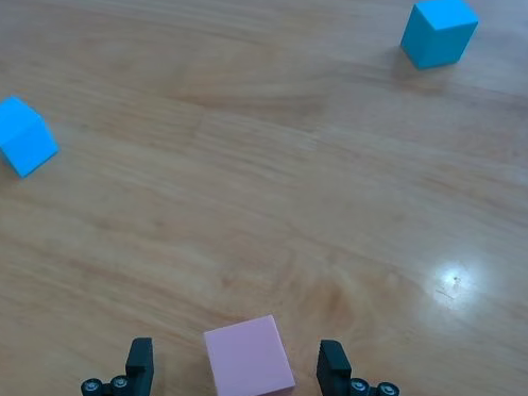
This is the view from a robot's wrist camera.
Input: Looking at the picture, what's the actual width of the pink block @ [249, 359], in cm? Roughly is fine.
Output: 3 cm, roughly.
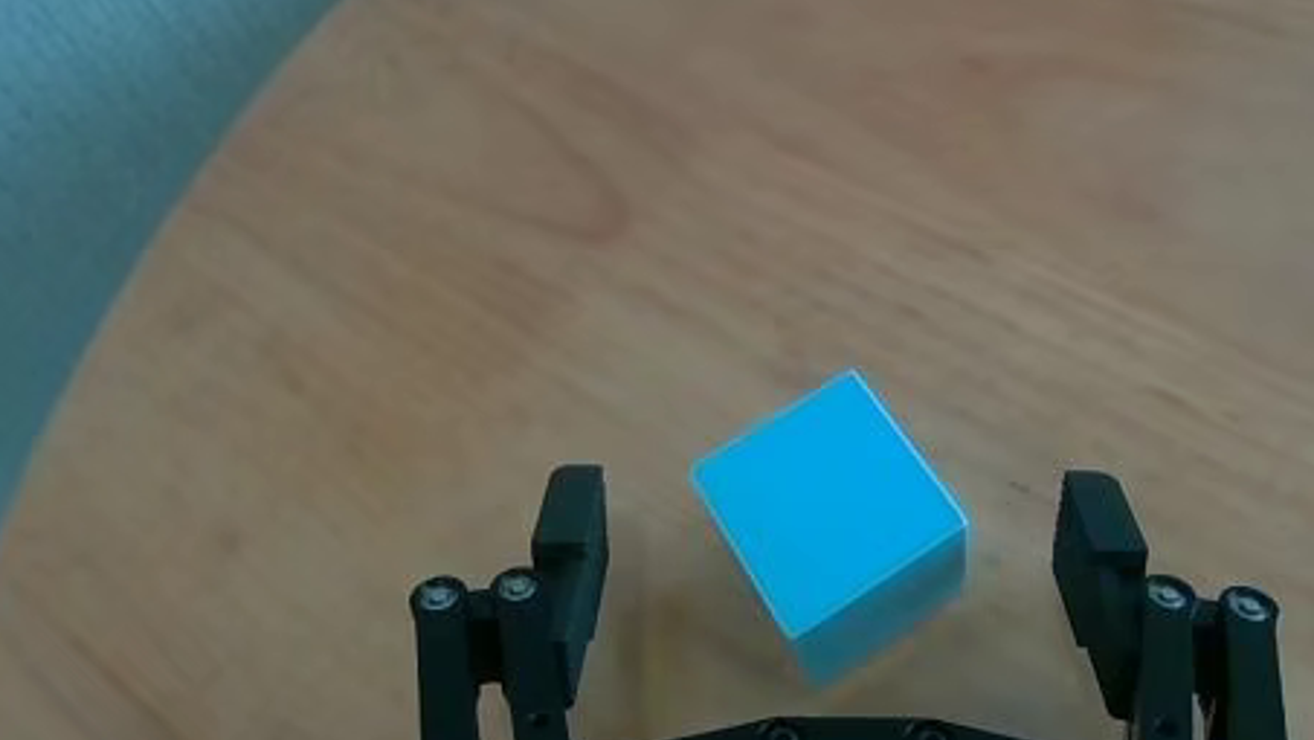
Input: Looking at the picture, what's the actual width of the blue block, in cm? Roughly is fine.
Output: 3 cm, roughly.
